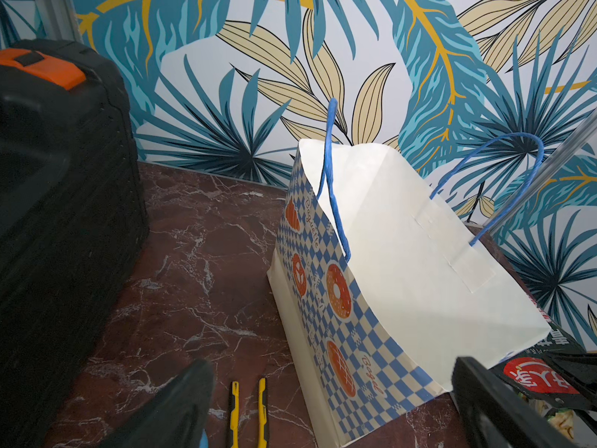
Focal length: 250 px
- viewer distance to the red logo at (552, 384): 34.7 cm
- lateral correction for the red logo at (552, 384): right
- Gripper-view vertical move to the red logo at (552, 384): down
